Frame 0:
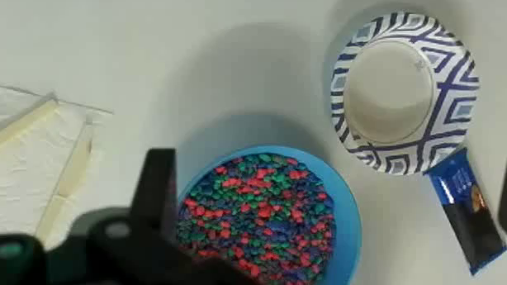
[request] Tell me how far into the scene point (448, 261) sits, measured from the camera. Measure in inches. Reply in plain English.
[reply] The range from the camera to point (448, 261) is 25.8 inches.
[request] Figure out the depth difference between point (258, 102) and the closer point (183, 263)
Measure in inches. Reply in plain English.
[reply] The depth of point (258, 102) minus the depth of point (183, 263) comes out to 18.0 inches.
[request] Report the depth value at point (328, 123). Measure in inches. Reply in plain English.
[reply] Along the camera's viewing axis, point (328, 123) is 22.9 inches out.
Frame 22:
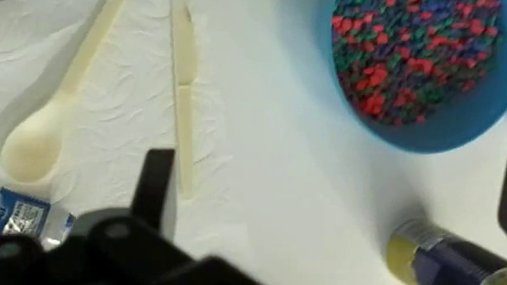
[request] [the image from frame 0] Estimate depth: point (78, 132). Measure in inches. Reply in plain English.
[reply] The scene depth at point (78, 132) is 20.1 inches.
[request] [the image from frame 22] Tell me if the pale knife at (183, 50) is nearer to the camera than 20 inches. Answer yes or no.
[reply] Yes
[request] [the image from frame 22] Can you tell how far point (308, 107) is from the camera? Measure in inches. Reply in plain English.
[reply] From where the picture was taken, point (308, 107) is about 18.1 inches away.
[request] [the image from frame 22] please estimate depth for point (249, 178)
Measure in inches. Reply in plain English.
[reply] Point (249, 178) lies at roughly 17.7 inches from the camera.
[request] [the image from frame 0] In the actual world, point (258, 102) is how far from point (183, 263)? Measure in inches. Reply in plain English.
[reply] Point (183, 263) lies at a distance from point (258, 102) of about 18.1 inches.
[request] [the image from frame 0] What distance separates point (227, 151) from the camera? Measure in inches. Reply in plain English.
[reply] The distance from the camera to point (227, 151) is 21.9 inches.
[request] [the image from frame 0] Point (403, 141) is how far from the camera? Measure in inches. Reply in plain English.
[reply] Point (403, 141) lies at roughly 23.7 inches from the camera.
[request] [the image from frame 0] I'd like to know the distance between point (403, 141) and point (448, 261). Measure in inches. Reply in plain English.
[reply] In the real scene, point (403, 141) and point (448, 261) are separated by 5.8 inches, point to point.
